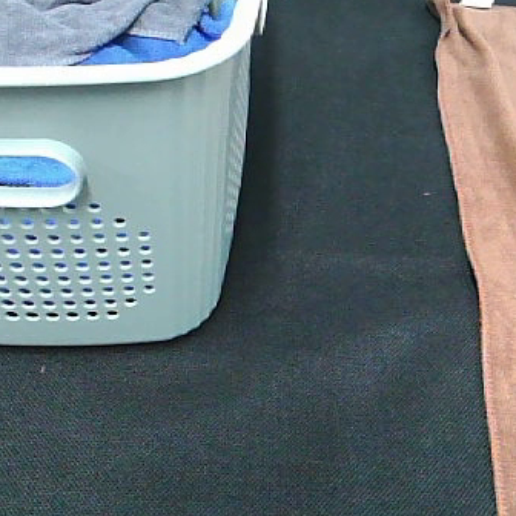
<question>On which side, left or right, of the fingers is the basket at (108, 257)? Answer in JSON.</question>
<answer>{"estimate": "left"}</answer>
<question>how much further does the gripper need to advance to be level with the basket at (108, 257)
Measure in millimetres. No need to be exact. Answer in JSON.</question>
<answer>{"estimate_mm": 243}</answer>
